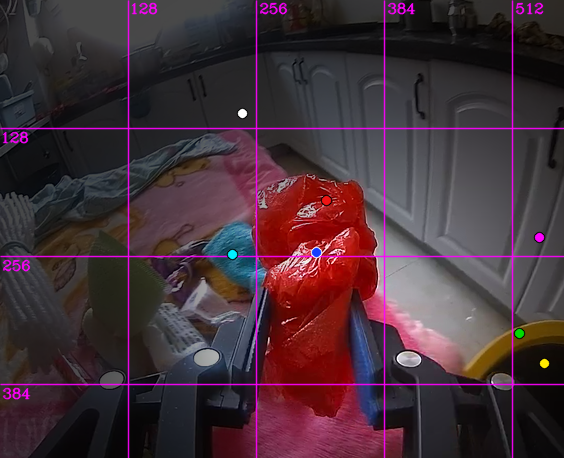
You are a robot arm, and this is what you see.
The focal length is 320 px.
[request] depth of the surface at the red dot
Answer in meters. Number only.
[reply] 0.150
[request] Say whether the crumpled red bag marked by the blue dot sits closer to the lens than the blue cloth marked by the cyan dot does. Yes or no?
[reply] Yes.
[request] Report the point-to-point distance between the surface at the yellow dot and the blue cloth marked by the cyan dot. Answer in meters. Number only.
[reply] 0.391
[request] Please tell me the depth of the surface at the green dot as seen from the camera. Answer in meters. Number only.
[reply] 0.248
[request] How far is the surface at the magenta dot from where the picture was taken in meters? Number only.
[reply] 0.525
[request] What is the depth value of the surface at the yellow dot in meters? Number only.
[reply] 0.248
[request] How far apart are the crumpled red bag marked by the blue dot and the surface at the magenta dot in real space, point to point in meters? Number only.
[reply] 0.680
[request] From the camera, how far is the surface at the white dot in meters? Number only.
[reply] 1.746
